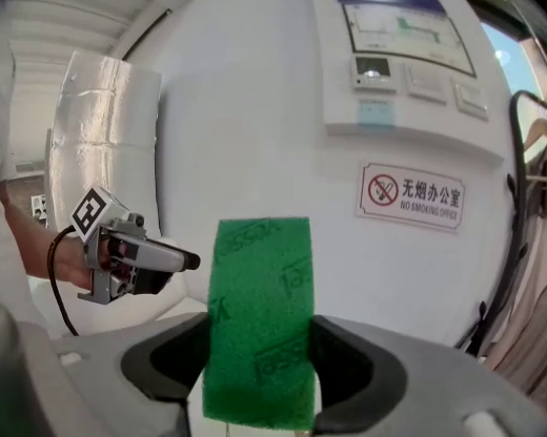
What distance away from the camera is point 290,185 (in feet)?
1.291

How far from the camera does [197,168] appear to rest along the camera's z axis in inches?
19.31

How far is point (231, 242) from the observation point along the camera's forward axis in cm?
11.2

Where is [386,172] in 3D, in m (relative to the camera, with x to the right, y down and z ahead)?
(0.249, -0.105, 0.308)

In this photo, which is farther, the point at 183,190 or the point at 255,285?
the point at 183,190

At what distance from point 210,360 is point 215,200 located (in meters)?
0.452

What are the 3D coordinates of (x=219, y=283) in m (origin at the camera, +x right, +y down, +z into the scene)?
(-0.037, 0.045, 0.099)

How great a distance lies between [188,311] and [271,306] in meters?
0.528

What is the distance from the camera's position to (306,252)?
0.362ft

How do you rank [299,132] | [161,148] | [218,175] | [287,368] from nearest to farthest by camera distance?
[287,368]
[299,132]
[218,175]
[161,148]

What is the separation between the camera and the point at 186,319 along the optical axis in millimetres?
82

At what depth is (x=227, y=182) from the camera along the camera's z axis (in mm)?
455

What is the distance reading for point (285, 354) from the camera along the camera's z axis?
0.272 ft

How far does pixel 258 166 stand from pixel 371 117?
28.8 centimetres

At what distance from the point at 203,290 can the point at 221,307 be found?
53.1 cm

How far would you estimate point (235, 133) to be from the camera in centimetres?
42.9

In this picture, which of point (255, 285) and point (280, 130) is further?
point (280, 130)

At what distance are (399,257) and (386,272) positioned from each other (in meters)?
0.045

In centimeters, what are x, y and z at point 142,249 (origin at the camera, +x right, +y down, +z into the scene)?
(-15.9, 3.5, 15.2)

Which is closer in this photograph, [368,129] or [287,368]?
[287,368]

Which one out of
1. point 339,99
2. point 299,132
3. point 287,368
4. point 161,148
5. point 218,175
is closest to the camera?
point 287,368

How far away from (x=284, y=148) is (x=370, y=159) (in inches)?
8.05

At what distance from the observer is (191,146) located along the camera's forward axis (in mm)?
489
